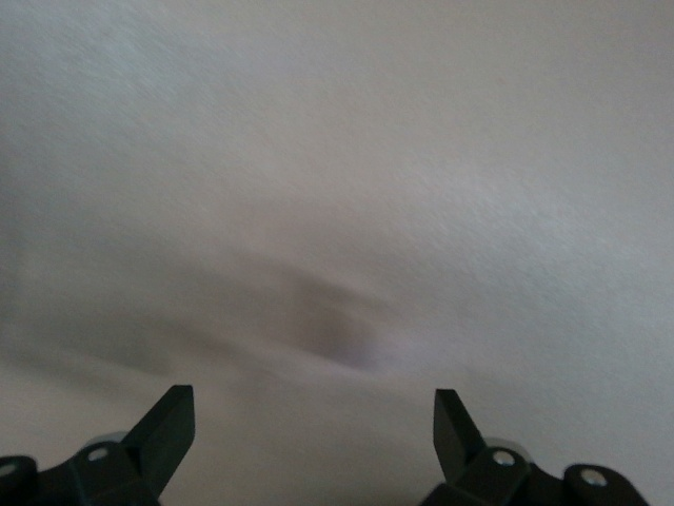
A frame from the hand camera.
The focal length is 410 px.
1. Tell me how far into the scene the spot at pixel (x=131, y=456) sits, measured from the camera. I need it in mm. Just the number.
111
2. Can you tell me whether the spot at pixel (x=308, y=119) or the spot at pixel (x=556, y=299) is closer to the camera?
spot at pixel (x=308, y=119)
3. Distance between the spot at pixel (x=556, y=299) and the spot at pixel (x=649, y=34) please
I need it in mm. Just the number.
113
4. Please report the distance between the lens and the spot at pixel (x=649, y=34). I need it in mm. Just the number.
162
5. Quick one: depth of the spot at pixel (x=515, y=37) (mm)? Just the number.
158
